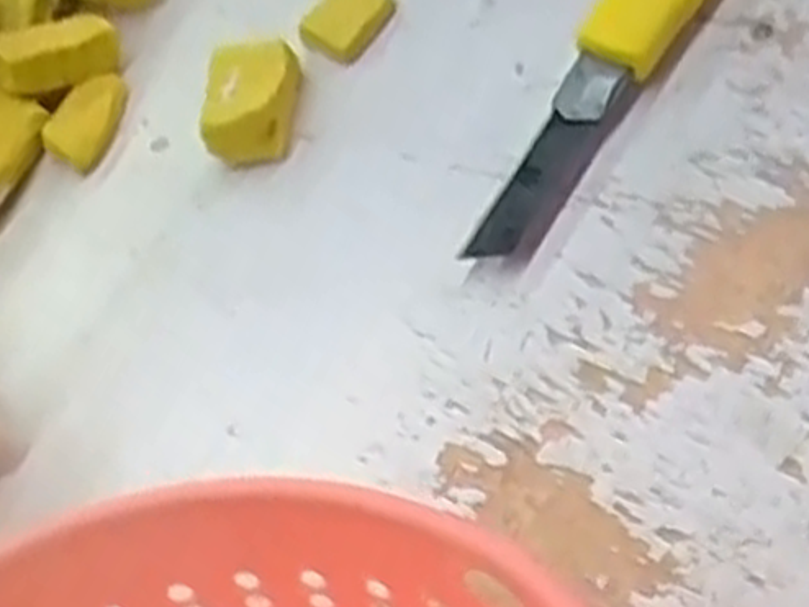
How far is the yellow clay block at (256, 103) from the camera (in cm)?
47.1
